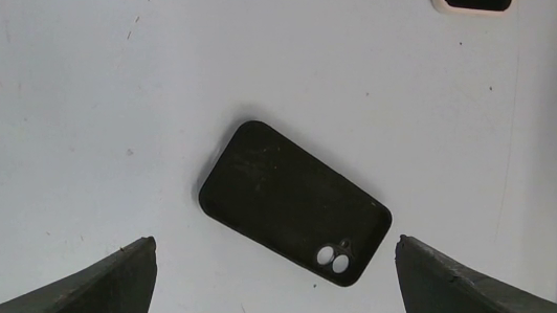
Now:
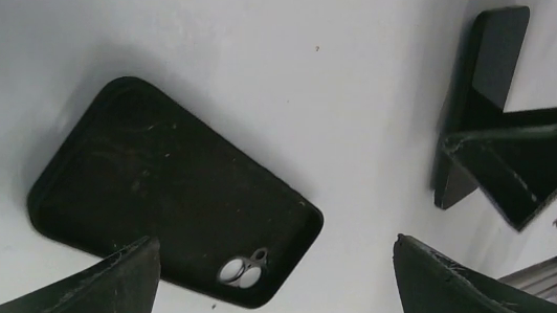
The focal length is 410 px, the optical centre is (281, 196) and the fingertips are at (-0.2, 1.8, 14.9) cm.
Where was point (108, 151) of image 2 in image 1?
[241, 165]
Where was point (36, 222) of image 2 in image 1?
[204, 208]
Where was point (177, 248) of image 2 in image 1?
[286, 233]
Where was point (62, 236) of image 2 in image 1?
[218, 216]
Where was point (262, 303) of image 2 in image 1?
[350, 284]
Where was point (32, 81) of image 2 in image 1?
[203, 127]
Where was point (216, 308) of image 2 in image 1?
[316, 287]
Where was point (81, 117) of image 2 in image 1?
[226, 146]
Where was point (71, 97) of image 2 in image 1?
[221, 135]
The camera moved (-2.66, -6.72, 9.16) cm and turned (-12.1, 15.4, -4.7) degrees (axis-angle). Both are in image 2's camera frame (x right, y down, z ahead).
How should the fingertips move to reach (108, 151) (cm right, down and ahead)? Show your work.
Same point in image 1: (241, 165)
Lens distortion: small
Without the rotation = (241, 165) rotated by (12.1, -15.4, 4.7) degrees = (126, 61)
Shift in y = 61 − 151 = -90 px
Pixels from centre = 61 − 196 = -135 px
Depth = (focal length × move down − pixels from centre × move ahead) ÷ shift = (410 × (-6.72) − (-135) × 9.16) ÷ (-90) = (-2755.2 − (-1236.6)) ÷ (-90) = -1518.6 ÷ (-90) = 16.9 cm
Right of the camera = (x − centre x) × depth ÷ focal length = (108 − 281) × 16.9 ÷ 410 = -7.1 cm
Down from the camera = (y − centre y) × depth ÷ focal length = (151 − 196) × 16.9 ÷ 410 = -1.9 cm
From the fingertips = (right, down, depth) − fingertips = (-7.1, -1.9, 16.9) − (-0.2, 1.8, 14.9) = (-6.9, -3.7, 2.0) cm
Would the fingertips close on that exact spot? no
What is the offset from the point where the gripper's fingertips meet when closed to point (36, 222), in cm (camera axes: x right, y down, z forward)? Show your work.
Same point in image 1: (204, 208)
Lens distortion: small
Without the rotation = (204, 208) rotated by (12.1, -15.4, 4.7) degrees = (81, 105)
Shift in y = 105 − 222 = -117 px
Pixels from centre = 105 − 196 = -91 px
Depth = (focal length × move down − pixels from centre × move ahead) ÷ shift = (410 × (-6.72) − (-91) × 9.16) ÷ (-117) = (-2755.2 − (-833.56)) ÷ (-117) = -1921.64 ÷ (-117) = 16.4 cm
Right of the camera = (x − centre x) × depth ÷ focal length = (36 − 281) × 16.4 ÷ 410 = -9.8 cm
Down from the camera = (y − centre y) × depth ÷ focal length = (222 − 196) × 16.4 ÷ 410 = 1.0 cm
From the fingertips = (right, down, depth) − fingertips = (-9.8, 1.0, 16.4) − (-0.2, 1.8, 14.9) = (-9.6, -0.8, 1.5) cm
Would the fingertips close on that exact spot? no
